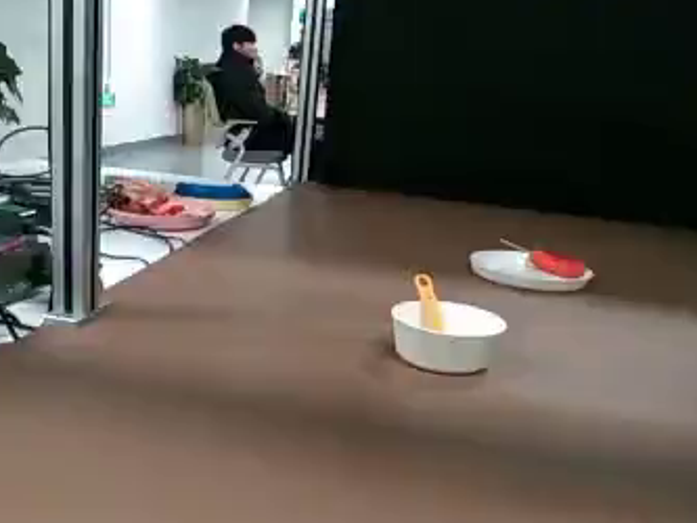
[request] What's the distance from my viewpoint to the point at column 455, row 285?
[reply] Somewhere near 47.0 inches.
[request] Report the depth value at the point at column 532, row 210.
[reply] About 76.3 inches from the camera.
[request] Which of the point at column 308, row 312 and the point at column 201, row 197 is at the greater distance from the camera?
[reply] It would be the point at column 201, row 197.
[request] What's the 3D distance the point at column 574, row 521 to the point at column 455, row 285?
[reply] Best guess: 25.3 inches.
